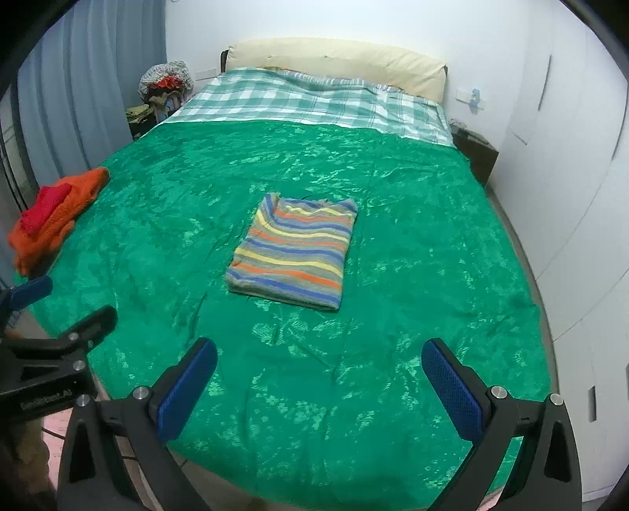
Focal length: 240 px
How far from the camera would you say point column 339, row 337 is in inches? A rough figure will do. 13 inches
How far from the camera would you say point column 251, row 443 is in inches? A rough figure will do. 9 inches
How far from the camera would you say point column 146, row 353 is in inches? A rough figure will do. 11 inches
